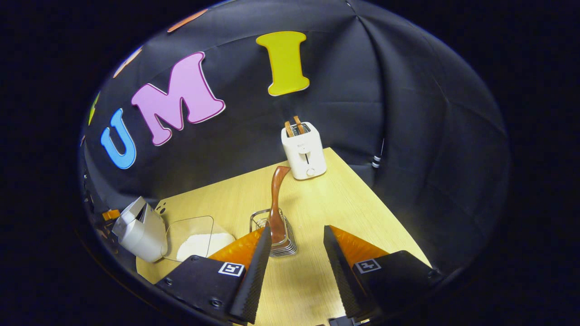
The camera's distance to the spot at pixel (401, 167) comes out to four hundred sixty millimetres.
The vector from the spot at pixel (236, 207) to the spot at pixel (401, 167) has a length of six hundred fifty-five millimetres.
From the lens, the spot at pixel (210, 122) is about four hundred forty-three millimetres away.
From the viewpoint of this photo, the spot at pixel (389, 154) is five hundred millimetres away.
